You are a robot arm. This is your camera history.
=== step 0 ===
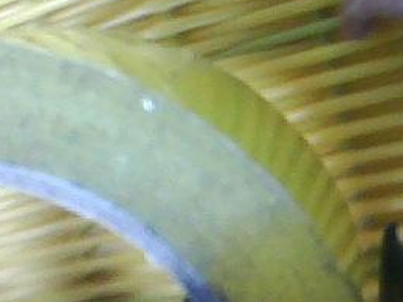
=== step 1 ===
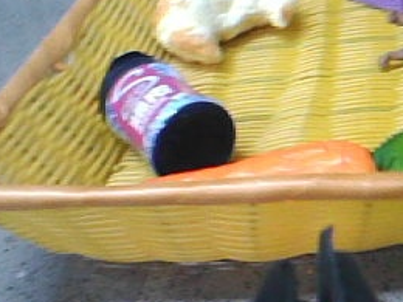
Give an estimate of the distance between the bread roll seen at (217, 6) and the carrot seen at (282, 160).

203 millimetres

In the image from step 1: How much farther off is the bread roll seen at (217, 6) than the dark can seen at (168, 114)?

140 millimetres

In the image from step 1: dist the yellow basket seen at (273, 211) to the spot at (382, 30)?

261 millimetres

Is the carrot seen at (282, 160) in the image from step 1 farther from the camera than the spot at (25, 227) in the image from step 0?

Yes

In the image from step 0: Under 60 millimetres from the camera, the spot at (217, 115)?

No

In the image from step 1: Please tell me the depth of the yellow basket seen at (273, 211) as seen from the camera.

299 millimetres

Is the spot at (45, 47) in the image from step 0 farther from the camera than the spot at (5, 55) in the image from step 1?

No

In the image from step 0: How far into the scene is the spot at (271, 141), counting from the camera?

97 millimetres

